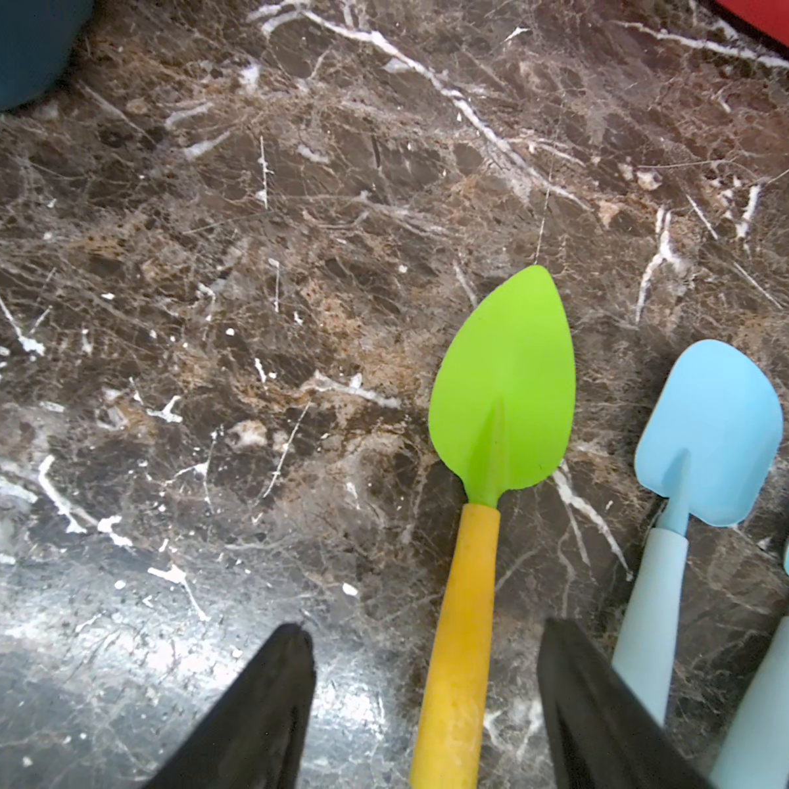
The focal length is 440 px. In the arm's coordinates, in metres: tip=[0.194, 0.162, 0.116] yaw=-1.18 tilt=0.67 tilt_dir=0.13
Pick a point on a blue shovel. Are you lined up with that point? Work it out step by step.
Blue shovel: at (711, 436)
Going straight down, the gripper lands at: (380, 557)
Offset right in the picture ≈ 0.167 m
Offset up in the picture ≈ 0.054 m
Picture right, in the arm's axes = (cos(yaw), sin(yaw)) = (cos(-1.18), sin(-1.18)) = (0.381, -0.925)
Picture up, in the arm's axes = (-sin(yaw), cos(yaw)) = (0.925, 0.381)
Move = offset right × picture right + offset up × picture up = 0.167 × (0.381, -0.925) + 0.054 × (0.925, 0.381) = (0.114, -0.134) m
New position = tip + move = (0.194, 0.162) + (0.114, -0.134) = (0.308, 0.028) m
Length of the move = √(0.114² + (-0.134)²) = 0.176 m
Lined up (within 0.02 m)? 0.176 ≥ 0.02, so no
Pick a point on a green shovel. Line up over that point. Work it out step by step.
Green shovel: at (501, 406)
Going straight down, the gripper lands at: (380, 557)
Offset right in the picture ≈ 0.058 m
Offset up in the picture ≈ 0.066 m
Picture right, in the arm's axes = (cos(yaw), sin(yaw)) = (cos(-1.18), sin(-1.18)) = (0.381, -0.925)
Picture up, in the arm's axes = (-sin(yaw), cos(yaw)) = (0.925, 0.381)
Move = offset right × picture right + offset up × picture up = 0.058 × (0.381, -0.925) + 0.066 × (0.925, 0.381) = (0.083, -0.029) m
New position = tip + move = (0.194, 0.162) + (0.083, -0.029) = (0.277, 0.133) m
Length of the move = √(0.083² + (-0.029)²) = 0.088 m
Lined up already (within 0.02 m)? 0.088 ≥ 0.02, so no
